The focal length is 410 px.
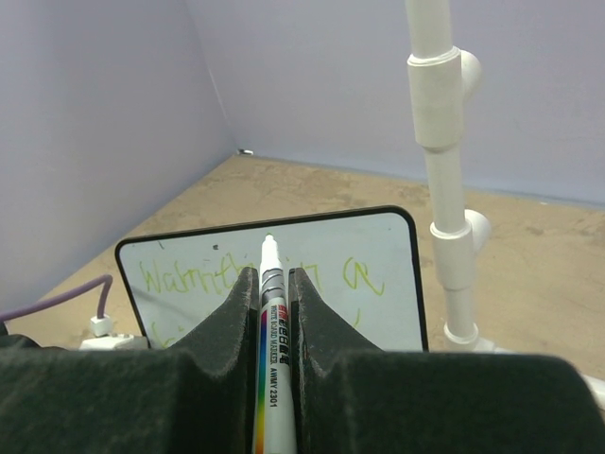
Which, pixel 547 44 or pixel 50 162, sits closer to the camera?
pixel 547 44

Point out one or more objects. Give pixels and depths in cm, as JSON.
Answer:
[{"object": "whiteboard", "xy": [387, 260], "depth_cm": 35.7}, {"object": "white marker", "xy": [272, 321], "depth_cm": 11.3}]

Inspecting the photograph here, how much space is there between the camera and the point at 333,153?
88.2cm

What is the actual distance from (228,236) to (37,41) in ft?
1.922

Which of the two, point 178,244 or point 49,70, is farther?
point 49,70

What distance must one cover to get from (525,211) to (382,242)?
380 millimetres

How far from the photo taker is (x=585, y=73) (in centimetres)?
54.6

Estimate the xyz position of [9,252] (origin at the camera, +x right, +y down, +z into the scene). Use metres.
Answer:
(-0.528, 0.045, 0.704)

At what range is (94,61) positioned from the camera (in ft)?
2.475

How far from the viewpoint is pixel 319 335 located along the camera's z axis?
91mm

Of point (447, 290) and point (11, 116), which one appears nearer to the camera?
point (447, 290)

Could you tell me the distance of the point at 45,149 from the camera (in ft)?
2.362

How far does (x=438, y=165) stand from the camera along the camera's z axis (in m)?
0.311

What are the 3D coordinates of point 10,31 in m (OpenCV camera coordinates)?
(-0.478, -0.320, 0.644)

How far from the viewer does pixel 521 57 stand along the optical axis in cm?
57.6

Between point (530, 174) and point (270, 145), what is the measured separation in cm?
55.6

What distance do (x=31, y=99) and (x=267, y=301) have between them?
76.8 cm

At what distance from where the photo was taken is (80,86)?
2.444 feet
